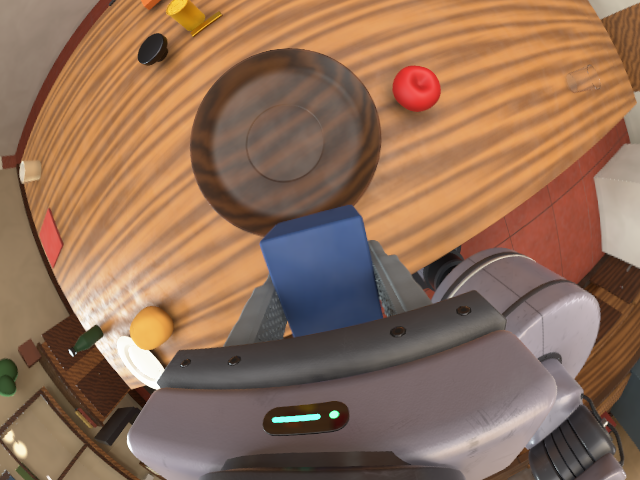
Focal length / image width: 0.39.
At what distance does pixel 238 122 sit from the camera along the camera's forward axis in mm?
443

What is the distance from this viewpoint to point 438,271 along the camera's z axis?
0.703m

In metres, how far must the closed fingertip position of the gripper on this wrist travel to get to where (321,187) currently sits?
0.304

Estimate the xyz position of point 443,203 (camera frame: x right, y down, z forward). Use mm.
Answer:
(258, -76, 468)

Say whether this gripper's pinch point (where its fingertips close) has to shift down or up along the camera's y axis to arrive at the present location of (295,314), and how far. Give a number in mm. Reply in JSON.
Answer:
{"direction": "down", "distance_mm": 25}

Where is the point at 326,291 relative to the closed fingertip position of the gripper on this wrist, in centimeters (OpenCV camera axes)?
(-0.2, 0.9, -4.6)

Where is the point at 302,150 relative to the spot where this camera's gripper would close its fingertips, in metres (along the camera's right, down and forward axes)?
(-0.040, -0.194, 0.273)

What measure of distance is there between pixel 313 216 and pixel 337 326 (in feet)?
0.241

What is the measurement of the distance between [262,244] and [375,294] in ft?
0.230

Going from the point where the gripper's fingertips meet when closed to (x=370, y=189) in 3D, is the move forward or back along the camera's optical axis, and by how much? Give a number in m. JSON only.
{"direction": "forward", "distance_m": 0.290}

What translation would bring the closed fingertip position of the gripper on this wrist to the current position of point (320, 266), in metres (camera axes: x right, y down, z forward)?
(-0.006, -0.005, -0.050)

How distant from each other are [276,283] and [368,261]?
5.3cm

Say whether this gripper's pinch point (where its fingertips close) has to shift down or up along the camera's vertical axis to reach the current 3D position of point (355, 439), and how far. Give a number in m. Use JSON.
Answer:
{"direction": "down", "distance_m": 0.017}

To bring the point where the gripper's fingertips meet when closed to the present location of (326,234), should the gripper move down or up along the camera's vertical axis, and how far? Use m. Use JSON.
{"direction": "up", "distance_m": 0.023}

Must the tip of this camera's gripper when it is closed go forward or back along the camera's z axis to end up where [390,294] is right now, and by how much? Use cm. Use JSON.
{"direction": "back", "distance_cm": 8.2}

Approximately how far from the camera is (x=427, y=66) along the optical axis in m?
0.395

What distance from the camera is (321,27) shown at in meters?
0.389

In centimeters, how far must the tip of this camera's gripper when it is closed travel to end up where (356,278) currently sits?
5.1

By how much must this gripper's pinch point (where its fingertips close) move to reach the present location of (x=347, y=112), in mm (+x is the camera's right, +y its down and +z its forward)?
(46, -259, 234)

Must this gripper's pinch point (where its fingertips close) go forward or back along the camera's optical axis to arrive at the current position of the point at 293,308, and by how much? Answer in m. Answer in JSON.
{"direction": "back", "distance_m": 0.043}
